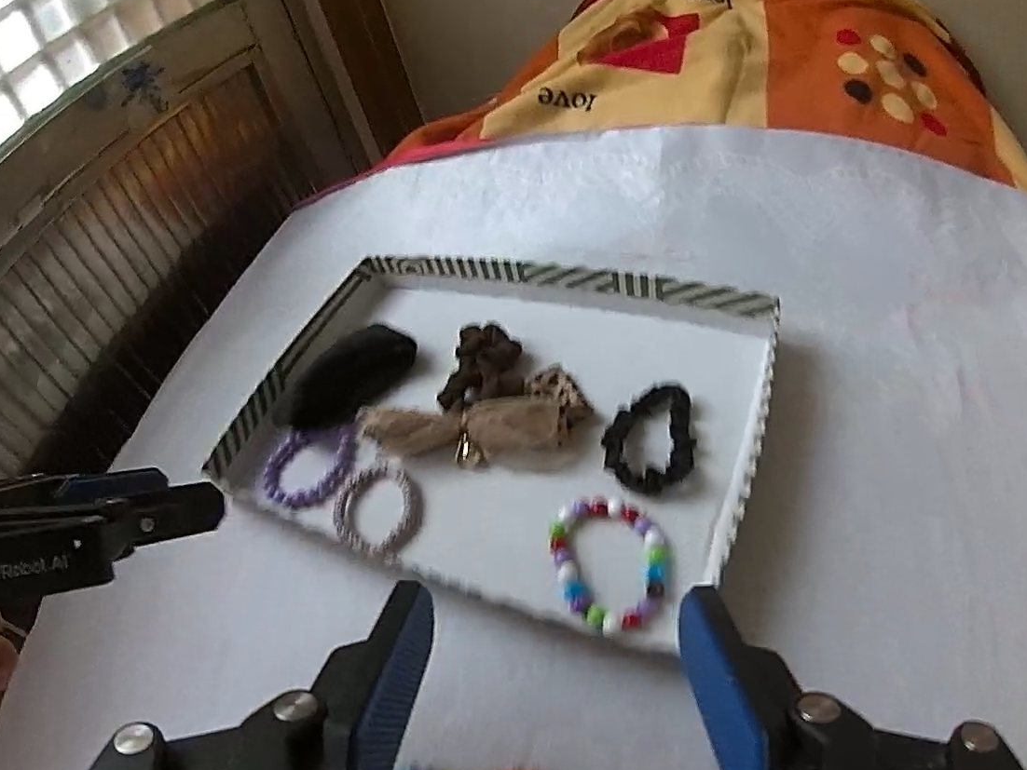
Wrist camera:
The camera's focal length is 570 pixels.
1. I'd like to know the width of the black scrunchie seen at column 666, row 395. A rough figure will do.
2 inches
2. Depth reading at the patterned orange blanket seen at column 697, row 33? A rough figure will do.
17 inches
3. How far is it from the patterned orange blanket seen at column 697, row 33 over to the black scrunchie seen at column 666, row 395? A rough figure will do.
15 inches
